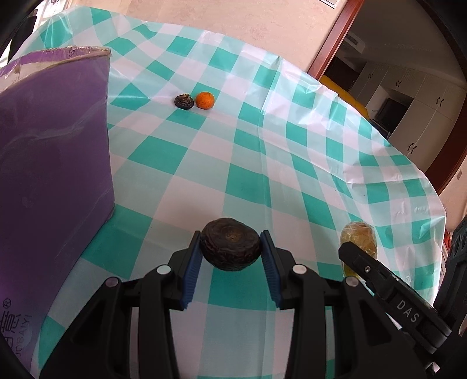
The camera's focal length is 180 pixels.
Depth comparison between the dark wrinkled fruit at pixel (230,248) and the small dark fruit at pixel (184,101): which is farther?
The small dark fruit is the farther one.
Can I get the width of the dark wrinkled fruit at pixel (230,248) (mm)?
About 39 millimeters across.
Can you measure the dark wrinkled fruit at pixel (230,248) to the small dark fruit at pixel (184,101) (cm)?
Best guess: 28.4 centimeters.
